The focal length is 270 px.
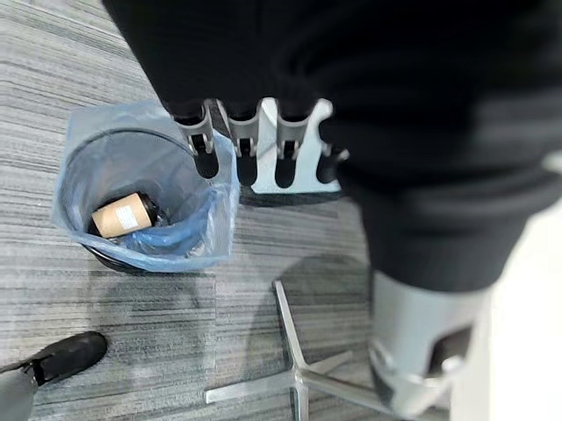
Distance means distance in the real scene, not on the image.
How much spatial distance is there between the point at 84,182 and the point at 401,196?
498 millimetres

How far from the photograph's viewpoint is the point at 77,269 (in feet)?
1.857

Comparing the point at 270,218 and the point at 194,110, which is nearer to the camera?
the point at 194,110

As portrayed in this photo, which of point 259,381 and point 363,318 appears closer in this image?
point 259,381

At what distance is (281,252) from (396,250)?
743 mm

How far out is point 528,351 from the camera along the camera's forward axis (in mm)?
172

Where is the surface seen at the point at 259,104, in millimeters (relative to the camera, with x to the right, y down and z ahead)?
(-13, -59, 132)

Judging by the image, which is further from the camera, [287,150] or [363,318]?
[363,318]

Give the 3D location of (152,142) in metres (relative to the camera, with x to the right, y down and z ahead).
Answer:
(-0.222, -0.140, 0.461)

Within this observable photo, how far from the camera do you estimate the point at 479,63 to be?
0.140 ft

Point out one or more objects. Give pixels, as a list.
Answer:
- bag-lined small bin (145, 204)
- brown cup (121, 215)

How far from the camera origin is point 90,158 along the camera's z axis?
1.315ft

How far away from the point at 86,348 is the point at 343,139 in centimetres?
64.6

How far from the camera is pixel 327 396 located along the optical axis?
2.533 feet

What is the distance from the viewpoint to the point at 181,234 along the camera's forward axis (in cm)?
55.4

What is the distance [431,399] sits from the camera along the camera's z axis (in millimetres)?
76

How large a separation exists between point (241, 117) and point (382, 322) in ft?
0.365

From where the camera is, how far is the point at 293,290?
2.602ft
